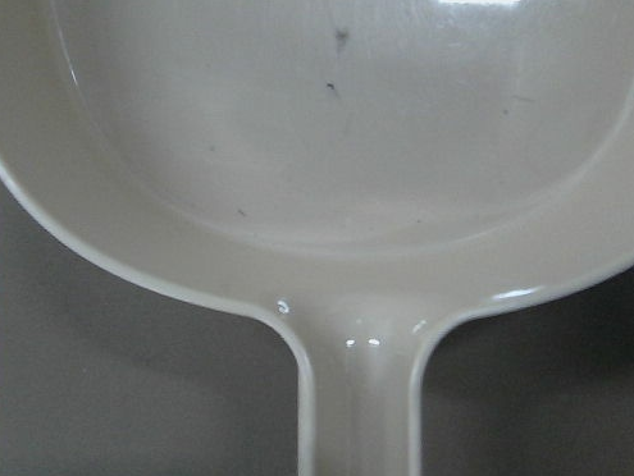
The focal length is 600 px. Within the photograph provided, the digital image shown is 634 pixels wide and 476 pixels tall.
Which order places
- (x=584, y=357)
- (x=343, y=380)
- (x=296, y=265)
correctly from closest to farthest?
1. (x=343, y=380)
2. (x=296, y=265)
3. (x=584, y=357)

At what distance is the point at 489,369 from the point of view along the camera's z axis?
210mm

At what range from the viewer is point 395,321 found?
156 millimetres

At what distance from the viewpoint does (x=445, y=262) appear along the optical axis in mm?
180

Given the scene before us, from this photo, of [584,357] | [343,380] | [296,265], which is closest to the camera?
[343,380]

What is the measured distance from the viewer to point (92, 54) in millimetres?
203

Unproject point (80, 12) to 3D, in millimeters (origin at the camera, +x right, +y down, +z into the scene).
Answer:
(-79, -75, 203)

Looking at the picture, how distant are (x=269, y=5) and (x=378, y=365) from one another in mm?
123

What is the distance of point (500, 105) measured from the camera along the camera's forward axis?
195 mm

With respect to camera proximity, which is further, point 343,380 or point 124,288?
point 124,288

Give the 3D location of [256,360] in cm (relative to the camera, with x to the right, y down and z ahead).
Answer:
(-2.2, 4.5, 21.9)

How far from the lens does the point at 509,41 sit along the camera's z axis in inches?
7.67

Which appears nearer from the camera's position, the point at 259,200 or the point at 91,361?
the point at 259,200

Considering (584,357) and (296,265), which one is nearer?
(296,265)

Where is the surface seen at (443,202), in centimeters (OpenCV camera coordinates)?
(4.1, -1.1, 19.4)

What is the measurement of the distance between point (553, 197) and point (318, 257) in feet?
0.254

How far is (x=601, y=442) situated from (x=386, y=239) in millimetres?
106

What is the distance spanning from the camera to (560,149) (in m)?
0.193

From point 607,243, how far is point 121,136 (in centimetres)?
15.4

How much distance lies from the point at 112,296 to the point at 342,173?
0.100m

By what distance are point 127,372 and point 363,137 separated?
0.124 meters

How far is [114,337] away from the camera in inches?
8.84

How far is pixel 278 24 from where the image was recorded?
19.9 cm
